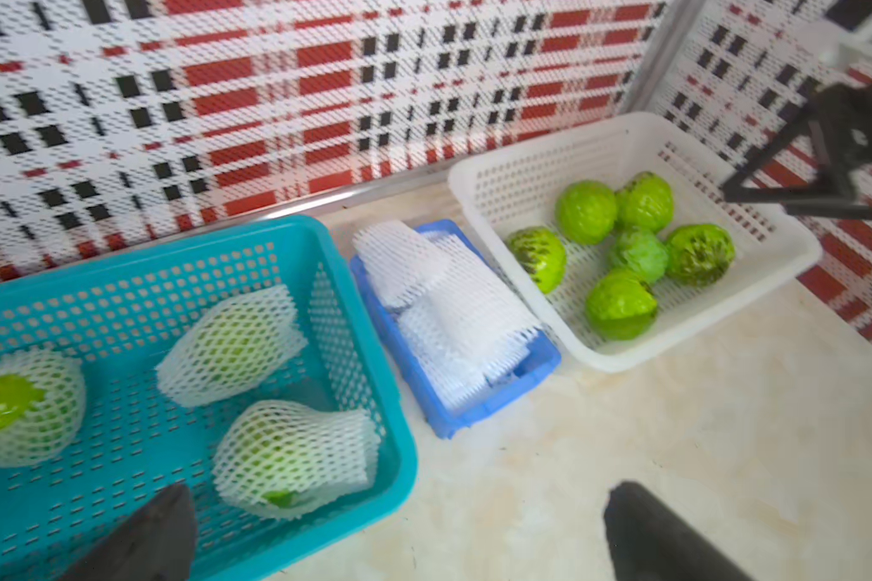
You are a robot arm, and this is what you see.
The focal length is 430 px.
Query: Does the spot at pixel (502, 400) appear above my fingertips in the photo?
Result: yes
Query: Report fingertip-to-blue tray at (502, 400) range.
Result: 29.7 cm
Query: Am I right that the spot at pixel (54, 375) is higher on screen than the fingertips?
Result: yes
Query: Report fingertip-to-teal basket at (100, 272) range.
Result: 36.7 cm
